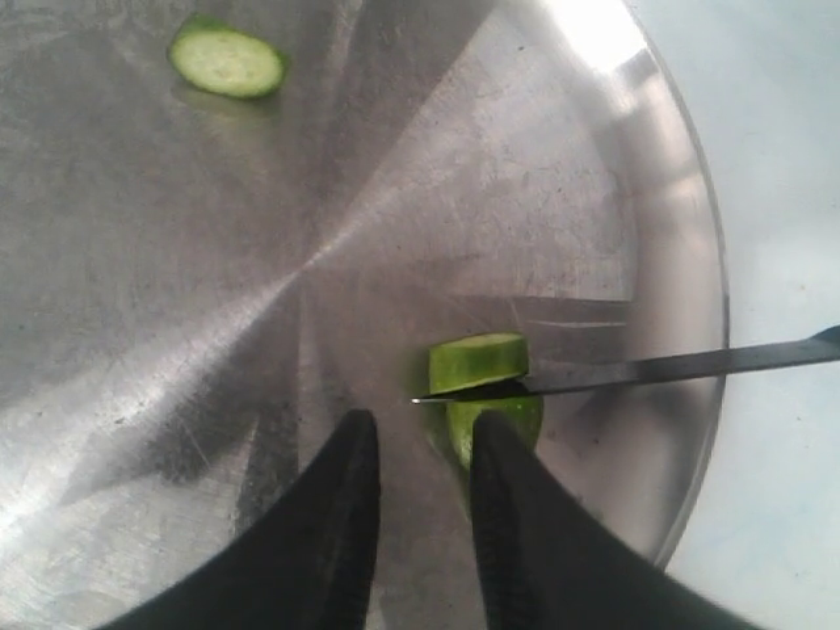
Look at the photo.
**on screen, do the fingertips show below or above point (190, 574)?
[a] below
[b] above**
b

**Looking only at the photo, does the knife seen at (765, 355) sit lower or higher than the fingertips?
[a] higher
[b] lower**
a

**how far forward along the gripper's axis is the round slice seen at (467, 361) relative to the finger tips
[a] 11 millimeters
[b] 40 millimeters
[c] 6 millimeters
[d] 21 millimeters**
b

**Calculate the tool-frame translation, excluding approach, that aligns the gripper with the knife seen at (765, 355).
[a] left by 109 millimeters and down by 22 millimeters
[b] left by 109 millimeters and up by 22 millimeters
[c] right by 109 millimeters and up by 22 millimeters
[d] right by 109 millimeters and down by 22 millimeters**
d

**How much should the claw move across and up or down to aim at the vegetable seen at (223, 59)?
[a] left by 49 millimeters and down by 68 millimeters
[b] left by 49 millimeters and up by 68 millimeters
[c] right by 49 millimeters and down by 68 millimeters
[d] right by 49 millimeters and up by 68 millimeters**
b

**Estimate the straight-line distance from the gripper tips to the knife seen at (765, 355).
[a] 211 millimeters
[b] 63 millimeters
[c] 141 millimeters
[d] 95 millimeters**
c

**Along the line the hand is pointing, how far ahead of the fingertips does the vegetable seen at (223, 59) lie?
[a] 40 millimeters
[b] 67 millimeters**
b

